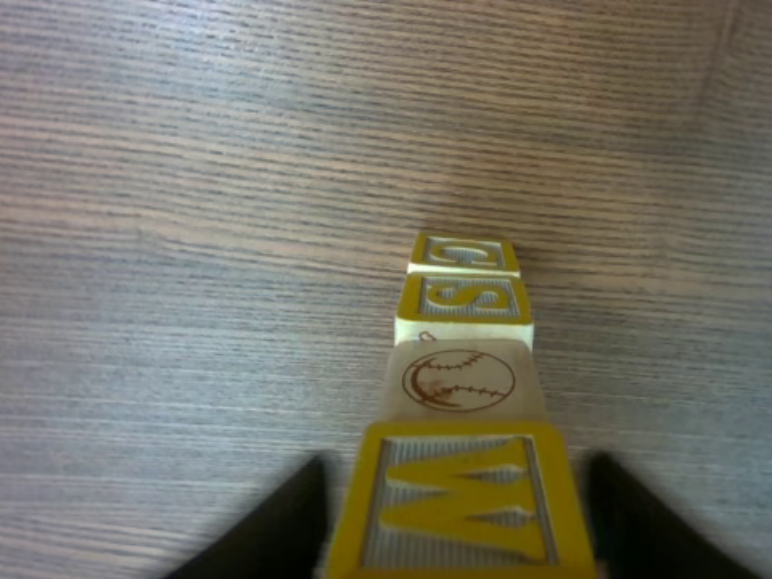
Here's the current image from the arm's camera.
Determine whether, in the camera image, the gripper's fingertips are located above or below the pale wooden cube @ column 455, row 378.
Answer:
below
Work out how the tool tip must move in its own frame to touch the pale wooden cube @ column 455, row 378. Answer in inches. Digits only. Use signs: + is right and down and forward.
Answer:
[0.0, -0.6, 0.3]
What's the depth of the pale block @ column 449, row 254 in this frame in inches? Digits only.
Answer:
5.8
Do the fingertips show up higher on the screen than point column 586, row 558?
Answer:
yes
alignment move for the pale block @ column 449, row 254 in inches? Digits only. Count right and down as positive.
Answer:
[-0.1, -0.6]
